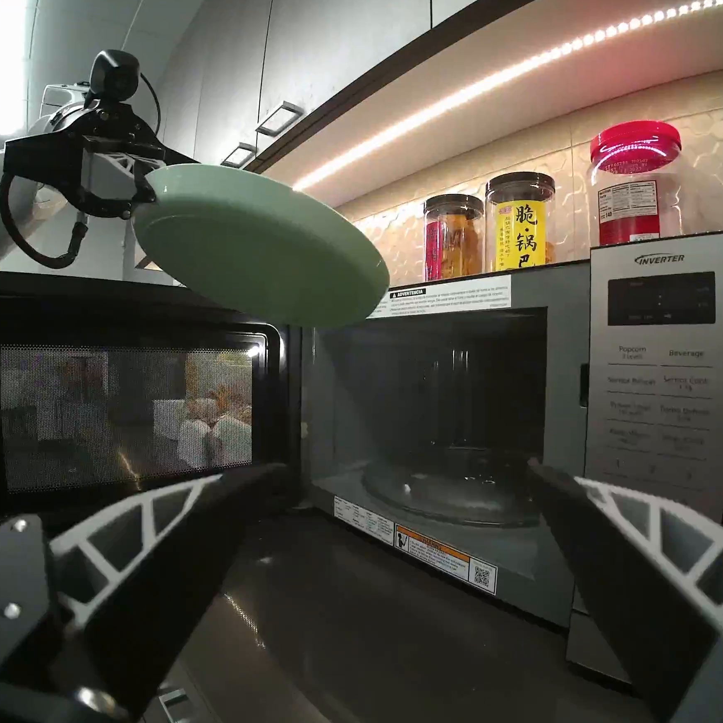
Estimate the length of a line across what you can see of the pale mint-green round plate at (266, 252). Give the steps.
Physical size ≈ 15.9 cm
Edges: (137, 205), (386, 288)
Apparent size = √((386 − 137)² + (288 − 205)²) = 262 px
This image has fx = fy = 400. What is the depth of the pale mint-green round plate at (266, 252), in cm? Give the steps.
Depth = focal length × physical size ÷ apparent size = 400 × 15.9 ÷ 262 = 24.3 cm
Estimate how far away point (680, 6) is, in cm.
35.9
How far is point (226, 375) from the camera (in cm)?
49.8
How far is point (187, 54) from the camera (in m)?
1.236
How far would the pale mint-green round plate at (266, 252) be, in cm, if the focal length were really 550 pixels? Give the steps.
Depth = focal length × physical size ÷ apparent size = 550 × 15.9 ÷ 262 = 33.4 cm
